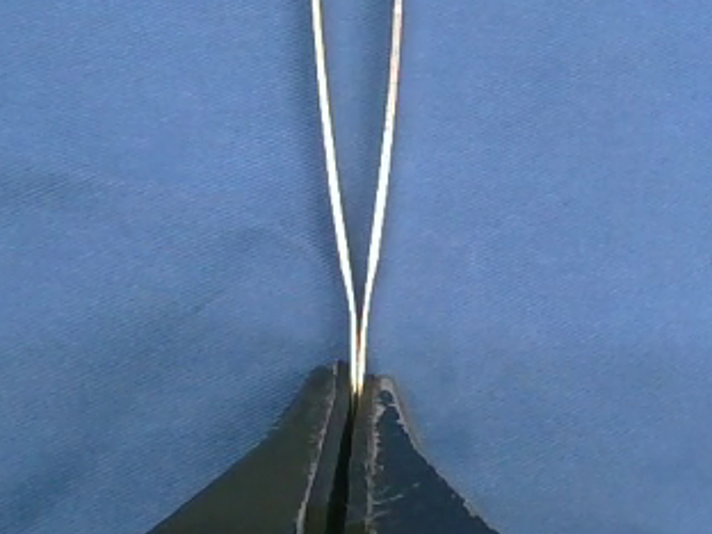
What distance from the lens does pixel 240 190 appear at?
0.496ft

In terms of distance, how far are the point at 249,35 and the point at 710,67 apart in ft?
0.287

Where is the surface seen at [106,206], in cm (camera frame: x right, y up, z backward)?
(-4.1, 1.0, -14.8)

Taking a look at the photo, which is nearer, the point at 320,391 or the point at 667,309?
the point at 320,391

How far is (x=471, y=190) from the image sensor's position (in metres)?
0.157

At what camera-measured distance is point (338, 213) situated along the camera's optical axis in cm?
15.2

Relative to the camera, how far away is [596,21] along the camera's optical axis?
16.4cm

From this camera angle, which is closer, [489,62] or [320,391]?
[320,391]

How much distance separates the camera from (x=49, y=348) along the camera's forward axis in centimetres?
14.4

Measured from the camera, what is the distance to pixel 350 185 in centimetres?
15.4

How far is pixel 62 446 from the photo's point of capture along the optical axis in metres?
0.143

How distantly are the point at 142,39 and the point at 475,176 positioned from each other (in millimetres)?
62

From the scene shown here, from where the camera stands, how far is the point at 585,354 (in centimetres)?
15.7

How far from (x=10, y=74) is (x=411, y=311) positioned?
0.253 ft

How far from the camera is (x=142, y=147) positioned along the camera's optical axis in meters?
0.149

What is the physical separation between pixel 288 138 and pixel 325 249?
0.020 m

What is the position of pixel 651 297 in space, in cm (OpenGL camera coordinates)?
(5.4, -0.6, -16.0)

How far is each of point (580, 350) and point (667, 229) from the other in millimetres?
28

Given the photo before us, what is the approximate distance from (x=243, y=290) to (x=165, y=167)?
0.024 m

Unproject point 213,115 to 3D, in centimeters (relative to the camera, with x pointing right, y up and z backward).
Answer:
(-2.4, 2.6, -15.2)
